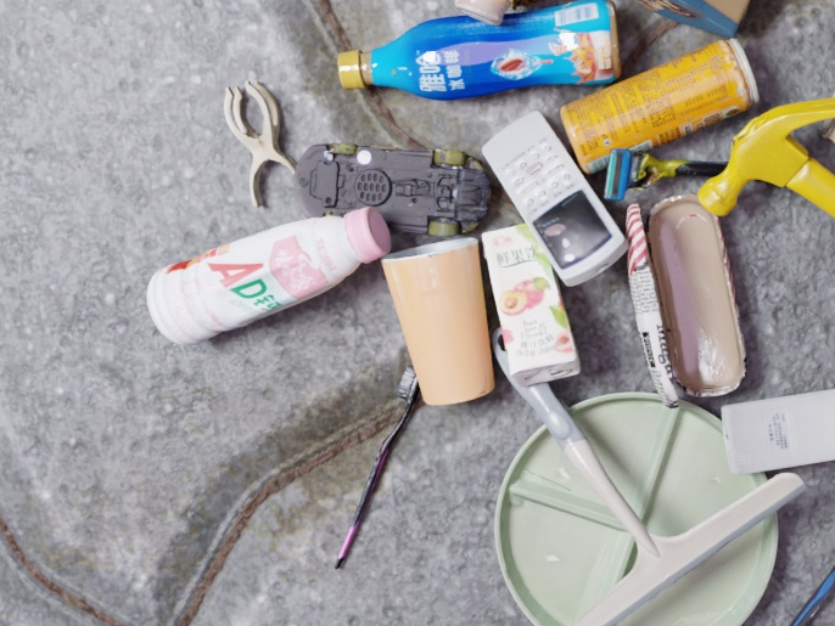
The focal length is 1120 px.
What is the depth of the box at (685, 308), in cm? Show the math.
Endpoints: (666, 199), (701, 397)
Real size ~ 15.6 cm
Size in pixels = sqrt((701 - 666)**2 + (397 - 199)**2) = 201 px
Depth = focal length * real size / size in pixels = 1120 * 15.6 / 201 = 86.9 cm
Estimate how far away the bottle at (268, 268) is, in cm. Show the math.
Endpoints: (150, 317), (388, 228)
Real size ~ 20.1 cm
Size in pixels = sqrt((388 - 150)**2 + (317 - 228)**2) = 254 px
Depth = focal length * real size / size in pixels = 1120 * 20.1 / 254 = 88.6 cm
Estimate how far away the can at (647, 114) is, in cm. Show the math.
Endpoints: (569, 143), (751, 68)
Real size ~ 15.3 cm
Size in pixels = sqrt((751 - 569)**2 + (143 - 68)**2) = 197 px
Depth = focal length * real size / size in pixels = 1120 * 15.3 / 197 = 87.0 cm
